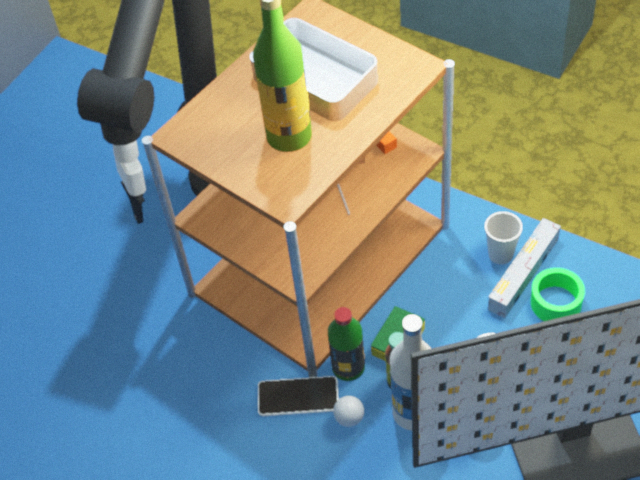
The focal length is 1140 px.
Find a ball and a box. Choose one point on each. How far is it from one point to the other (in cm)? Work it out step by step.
Ball: at (348, 411), depth: about 202.1 cm
Box: at (523, 268), depth: about 218.0 cm
Difference in the image plane: about 42.0 cm
Depth difference = 218.0 - 202.1 = 15.9 cm
Distance = sqrt(difference in the image plane^2 + depth difference^2) = sqrt(42.0^2 + 15.9^2) = 44.9 cm
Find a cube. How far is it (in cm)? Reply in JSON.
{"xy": [387, 143], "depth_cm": 210.1}
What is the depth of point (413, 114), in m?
3.750
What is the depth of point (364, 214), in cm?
204.2
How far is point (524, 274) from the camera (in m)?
2.172
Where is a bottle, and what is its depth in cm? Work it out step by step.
Pixel: (281, 82)
Edge pixels: (256, 78), (304, 72)
Apparent size = sqrt((304 - 256)^2 + (78 - 72)^2) = 48 px
Actual size: about 7.4 cm
Depth = focal length * actual size / apparent size = 1140 * 7.4 / 48 = 175.8 cm
